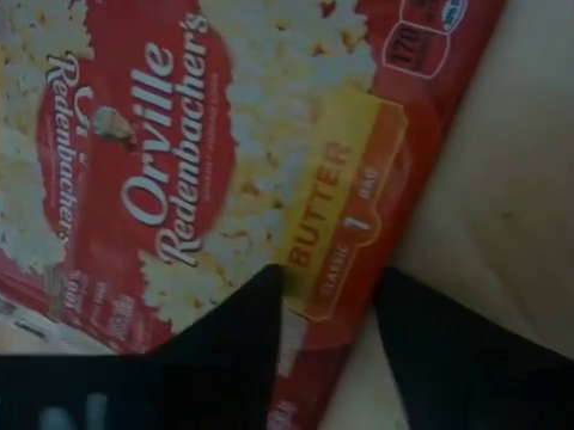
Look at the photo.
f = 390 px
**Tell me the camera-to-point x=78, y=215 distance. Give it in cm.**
15.2 cm

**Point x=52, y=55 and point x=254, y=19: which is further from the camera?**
point x=52, y=55

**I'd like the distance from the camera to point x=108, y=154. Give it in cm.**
13.9 cm

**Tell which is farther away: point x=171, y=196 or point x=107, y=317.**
point x=107, y=317

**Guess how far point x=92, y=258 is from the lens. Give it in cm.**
15.3 cm

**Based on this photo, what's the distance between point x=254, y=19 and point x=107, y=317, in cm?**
12.3 cm

